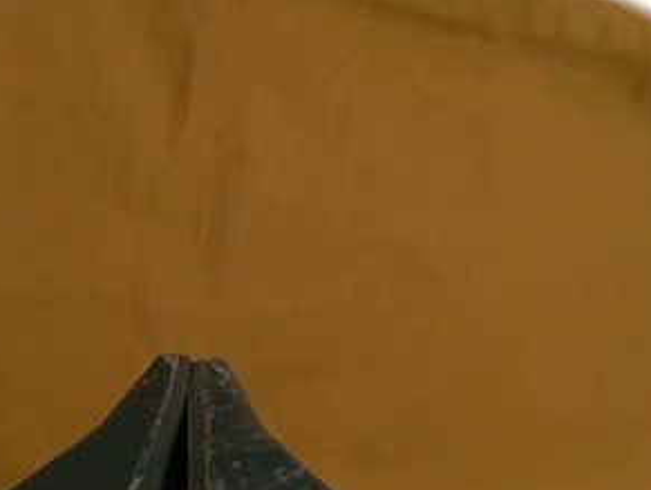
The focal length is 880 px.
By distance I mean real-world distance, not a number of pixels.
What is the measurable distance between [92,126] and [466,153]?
149 millimetres

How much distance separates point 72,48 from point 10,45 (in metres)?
0.018

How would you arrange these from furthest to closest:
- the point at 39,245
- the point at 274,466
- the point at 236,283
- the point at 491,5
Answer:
the point at 491,5 > the point at 236,283 > the point at 39,245 > the point at 274,466

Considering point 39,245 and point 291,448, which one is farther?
point 291,448

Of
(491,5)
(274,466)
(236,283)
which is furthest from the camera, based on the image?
(491,5)

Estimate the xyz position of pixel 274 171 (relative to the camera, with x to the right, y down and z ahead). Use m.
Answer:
(-0.017, -0.024, 0.283)

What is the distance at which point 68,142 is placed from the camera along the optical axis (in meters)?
0.239

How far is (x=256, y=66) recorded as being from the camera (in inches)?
10.99

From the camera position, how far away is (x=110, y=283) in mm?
244

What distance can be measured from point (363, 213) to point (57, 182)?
110mm

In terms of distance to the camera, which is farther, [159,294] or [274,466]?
[159,294]

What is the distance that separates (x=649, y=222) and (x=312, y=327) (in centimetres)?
18.6

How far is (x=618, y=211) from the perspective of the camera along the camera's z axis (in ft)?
1.271

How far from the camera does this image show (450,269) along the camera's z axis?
0.328 meters

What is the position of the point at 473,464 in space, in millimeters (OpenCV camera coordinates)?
(53, 80, 324)

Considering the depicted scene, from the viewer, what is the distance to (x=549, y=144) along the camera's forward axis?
0.364m

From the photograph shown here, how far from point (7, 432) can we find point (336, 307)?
0.381 ft

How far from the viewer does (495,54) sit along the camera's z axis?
0.345 m

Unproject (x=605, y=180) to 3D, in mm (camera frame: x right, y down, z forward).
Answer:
(116, -27, 384)

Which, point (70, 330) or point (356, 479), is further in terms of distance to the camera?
point (356, 479)

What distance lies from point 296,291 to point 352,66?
3.16 inches

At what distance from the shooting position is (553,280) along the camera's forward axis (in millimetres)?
361

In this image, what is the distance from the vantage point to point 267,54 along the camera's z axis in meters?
0.282
